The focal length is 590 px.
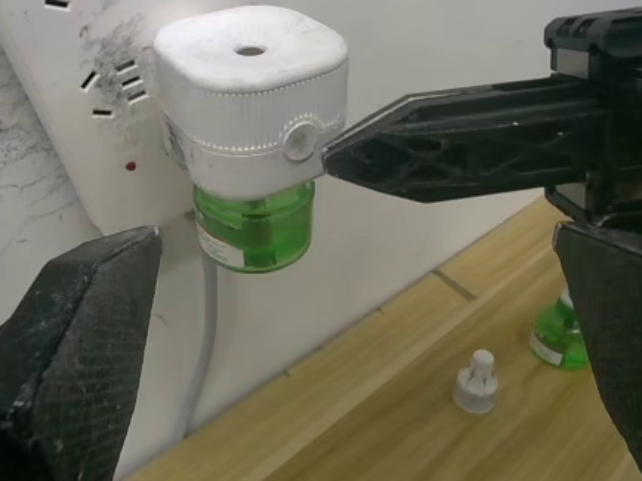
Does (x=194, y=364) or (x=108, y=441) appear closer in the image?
(x=108, y=441)

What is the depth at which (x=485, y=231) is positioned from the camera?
0.521 meters

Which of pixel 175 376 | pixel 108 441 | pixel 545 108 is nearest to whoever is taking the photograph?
pixel 108 441

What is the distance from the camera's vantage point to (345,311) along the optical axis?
418 mm

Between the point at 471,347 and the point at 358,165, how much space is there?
300 mm

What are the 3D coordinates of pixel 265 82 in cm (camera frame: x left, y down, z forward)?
(1.5, -4.1, 14.9)

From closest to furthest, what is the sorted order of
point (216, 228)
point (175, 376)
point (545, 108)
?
1. point (545, 108)
2. point (216, 228)
3. point (175, 376)

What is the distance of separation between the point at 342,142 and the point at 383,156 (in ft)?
0.039

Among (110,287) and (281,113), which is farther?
(281,113)

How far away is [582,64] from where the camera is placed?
14.8 centimetres

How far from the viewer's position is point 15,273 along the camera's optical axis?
228mm

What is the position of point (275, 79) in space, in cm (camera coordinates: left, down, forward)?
(1.2, -4.2, 15.0)

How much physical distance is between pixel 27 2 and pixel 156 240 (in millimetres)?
108

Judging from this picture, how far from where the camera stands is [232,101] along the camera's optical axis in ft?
0.494

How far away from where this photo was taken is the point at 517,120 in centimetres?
14.2

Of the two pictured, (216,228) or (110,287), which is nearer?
(110,287)

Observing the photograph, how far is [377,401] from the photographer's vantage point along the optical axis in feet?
1.246

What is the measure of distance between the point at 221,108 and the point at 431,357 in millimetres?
300

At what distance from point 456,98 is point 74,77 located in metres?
0.118

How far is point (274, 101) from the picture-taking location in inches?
5.98

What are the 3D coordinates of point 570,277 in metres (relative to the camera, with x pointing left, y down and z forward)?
(-0.044, 0.006, 0.103)

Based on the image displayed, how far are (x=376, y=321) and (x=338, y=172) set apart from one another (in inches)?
11.51

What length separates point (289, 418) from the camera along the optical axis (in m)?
0.367
